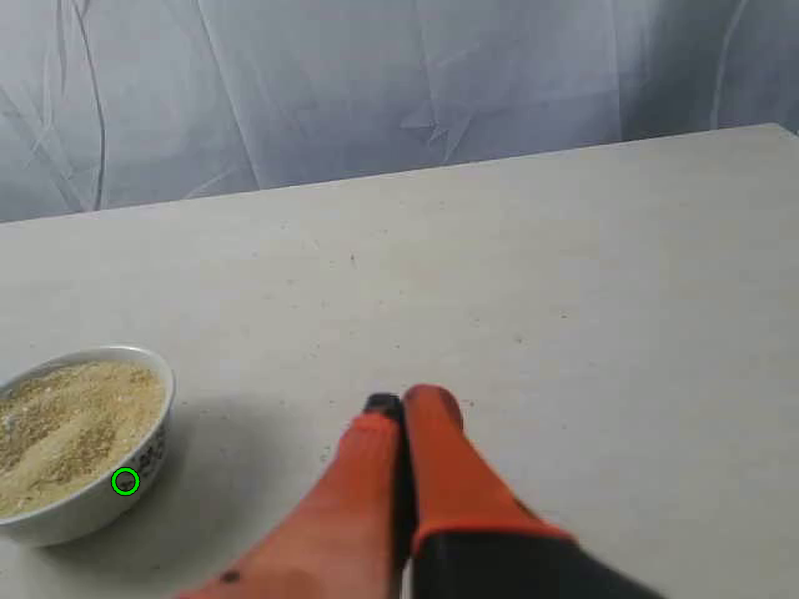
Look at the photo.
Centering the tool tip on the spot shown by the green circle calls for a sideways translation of 0.138 m left.
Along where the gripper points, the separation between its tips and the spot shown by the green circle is 0.160 m.
